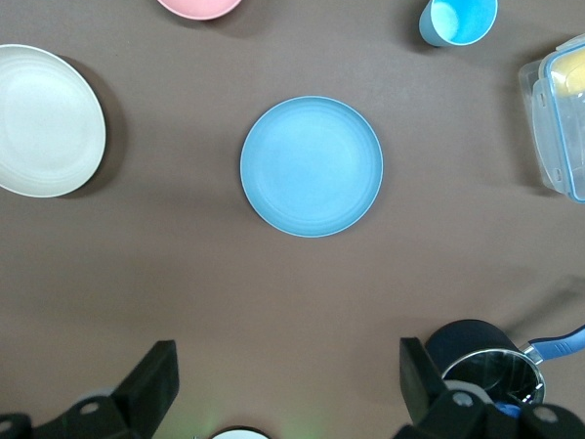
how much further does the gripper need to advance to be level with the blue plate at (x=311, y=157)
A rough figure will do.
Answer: Still 39 centimetres.
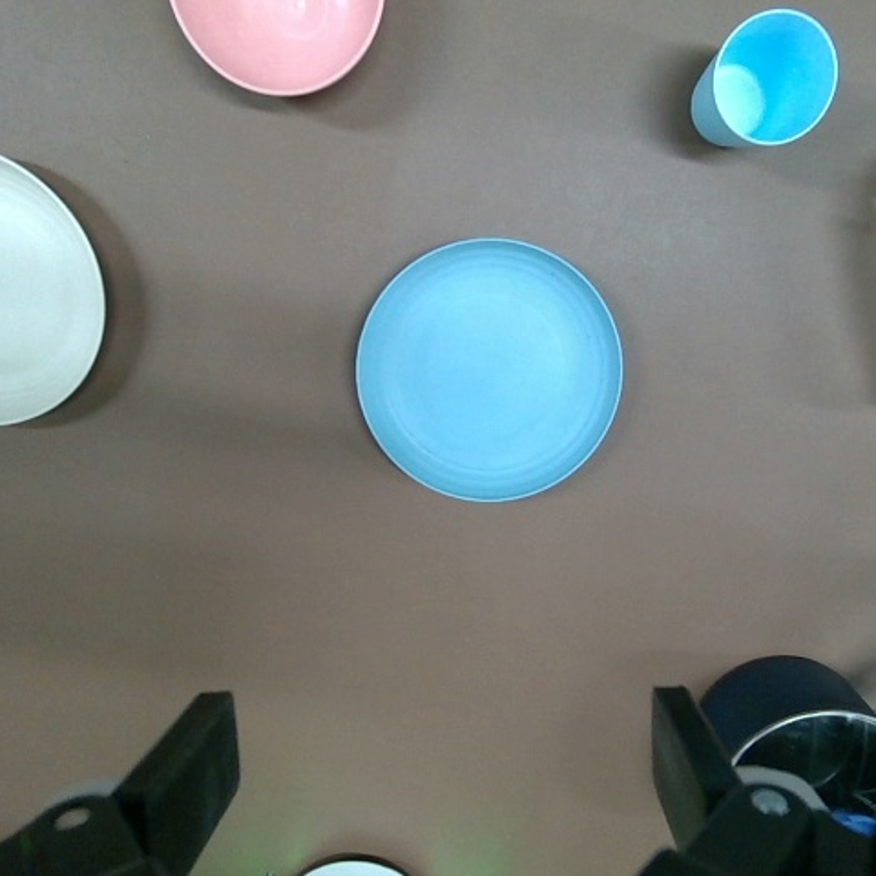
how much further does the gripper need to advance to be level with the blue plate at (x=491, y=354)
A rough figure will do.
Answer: Still 40 centimetres.
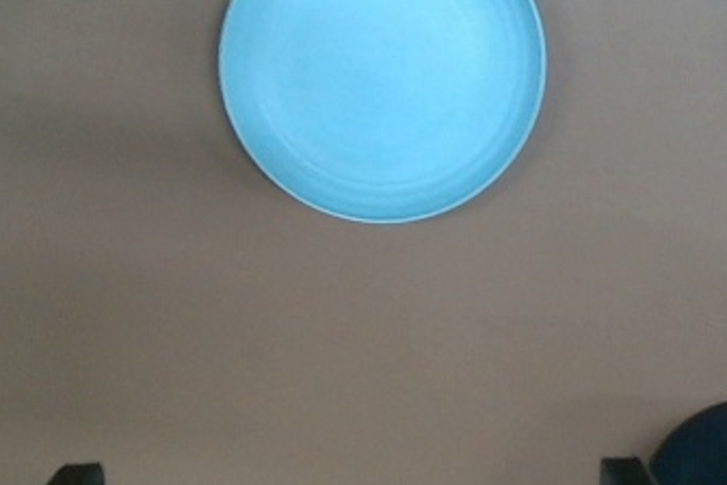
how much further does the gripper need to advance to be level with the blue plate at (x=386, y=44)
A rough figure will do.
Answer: Still 38 centimetres.
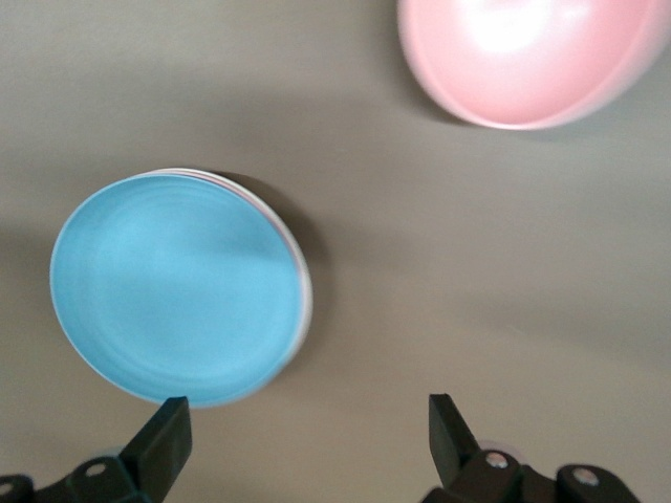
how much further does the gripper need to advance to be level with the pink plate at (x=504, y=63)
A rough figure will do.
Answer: Still 12 centimetres.
